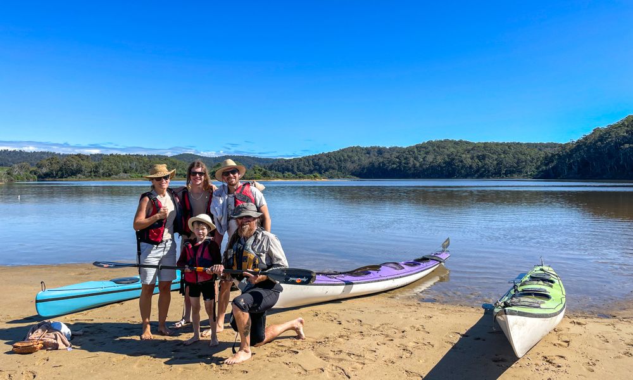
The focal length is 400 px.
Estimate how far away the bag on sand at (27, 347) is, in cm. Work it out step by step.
Opposite edges: (12, 348), (43, 346)
True size ~ 31.5 cm
Size in the image = sqrt((43 - 12)**2 + (348 - 346)**2) = 31 px
Distance = focal length * true size / size in the image = 400 * 31.5 / 31 = 406.5 cm
